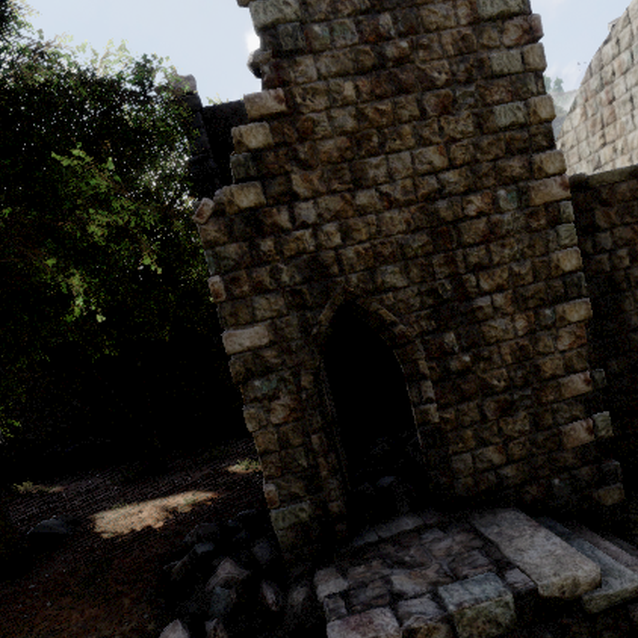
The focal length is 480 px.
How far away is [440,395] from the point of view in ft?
25.9

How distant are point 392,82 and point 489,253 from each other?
121 inches

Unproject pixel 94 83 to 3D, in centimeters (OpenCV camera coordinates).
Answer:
(-371, -382, 860)

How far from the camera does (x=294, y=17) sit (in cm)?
777

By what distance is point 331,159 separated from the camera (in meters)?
7.83

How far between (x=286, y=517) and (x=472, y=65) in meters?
7.79

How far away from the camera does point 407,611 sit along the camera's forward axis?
5651 millimetres

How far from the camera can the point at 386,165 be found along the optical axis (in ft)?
26.0

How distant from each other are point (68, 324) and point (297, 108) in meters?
6.14

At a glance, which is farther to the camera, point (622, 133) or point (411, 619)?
point (622, 133)

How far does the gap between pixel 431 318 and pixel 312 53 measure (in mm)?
4429

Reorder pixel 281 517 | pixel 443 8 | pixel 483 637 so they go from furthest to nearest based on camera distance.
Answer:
1. pixel 443 8
2. pixel 281 517
3. pixel 483 637

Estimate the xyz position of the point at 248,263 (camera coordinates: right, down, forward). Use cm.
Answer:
(-108, -80, 762)

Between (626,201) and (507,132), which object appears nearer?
(507,132)

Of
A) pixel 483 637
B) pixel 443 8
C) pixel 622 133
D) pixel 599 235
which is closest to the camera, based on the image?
pixel 483 637

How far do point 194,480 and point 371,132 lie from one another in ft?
36.1

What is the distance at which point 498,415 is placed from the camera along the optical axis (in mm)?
7991

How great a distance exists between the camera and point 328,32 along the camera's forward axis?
25.9 ft

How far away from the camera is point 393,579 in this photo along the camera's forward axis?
642cm

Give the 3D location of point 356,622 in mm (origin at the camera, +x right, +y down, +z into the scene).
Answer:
(463, 3792, 5630)

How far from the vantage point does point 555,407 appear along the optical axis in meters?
8.11

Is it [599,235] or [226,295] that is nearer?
[226,295]

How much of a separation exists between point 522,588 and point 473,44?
803cm
